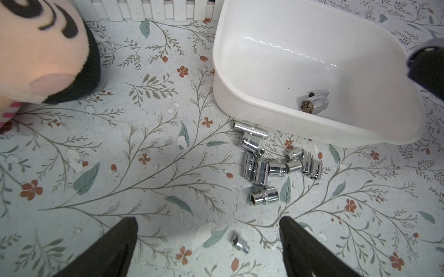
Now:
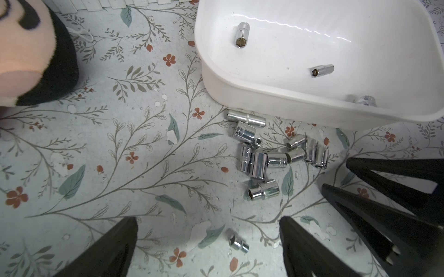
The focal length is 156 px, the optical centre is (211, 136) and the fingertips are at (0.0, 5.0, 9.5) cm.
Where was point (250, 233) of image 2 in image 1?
[251, 236]
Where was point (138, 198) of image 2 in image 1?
[149, 198]
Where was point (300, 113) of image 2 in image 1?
[298, 129]
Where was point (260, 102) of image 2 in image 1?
[263, 116]
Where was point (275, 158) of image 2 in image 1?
[275, 168]
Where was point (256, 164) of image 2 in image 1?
[258, 171]
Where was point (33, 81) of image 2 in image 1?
[67, 82]
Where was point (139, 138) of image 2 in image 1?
[152, 141]
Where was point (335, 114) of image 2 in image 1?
[329, 131]
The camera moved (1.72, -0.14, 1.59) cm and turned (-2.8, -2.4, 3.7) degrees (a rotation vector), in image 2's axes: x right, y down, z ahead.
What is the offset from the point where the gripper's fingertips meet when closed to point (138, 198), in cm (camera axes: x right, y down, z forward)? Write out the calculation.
In image 1: (149, 198)
Lens distortion: small
Corrected for the turn = (149, 198) rotated by (2.8, 2.4, -3.7) degrees = (161, 192)
Disparity in x = 161 - 138 = 23 px
Pixels from centre = 161 - 211 = -50 px
Depth = (focal length * move right - pixels from centre * move ahead) / disparity = (156 * 1.72 - (-50) * 1.59) / 23 = (268.32 - (-79.5)) / 23 = 347.82 / 23 = 15.1 cm
Right of the camera ~ -7.1 cm
Down from the camera ~ 5.6 cm
Offset = (right, down, depth) - fingertips = (-7.1, 5.6, 15.1) - (0.0, 5.0, 9.5) = (-7.1, 0.6, 5.6) cm
Is that point where the fingertips would close? no
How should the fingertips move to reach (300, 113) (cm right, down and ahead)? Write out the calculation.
In image 1: (298, 129)
Lens distortion: small
Corrected for the turn = (298, 129) rotated by (2.8, 2.4, -3.7) degrees = (306, 115)
Disparity in x = 306 - 300 = 6 px, too small to triangulate
Depth by eye ~ 16.3 cm
Right of the camera = (x - centre x) * depth / focal length = (300 - 211) * 16.3 / 156 = 9.3 cm
Down from the camera = (y - centre y) * depth / focal length = (113 - 136) * 16.3 / 156 = -2.4 cm
Offset = (right, down, depth) - fingertips = (9.3, -2.4, 16.3) - (0.0, 5.0, 9.5) = (9.3, -7.4, 6.8) cm
Is that point where the fingertips would close? no
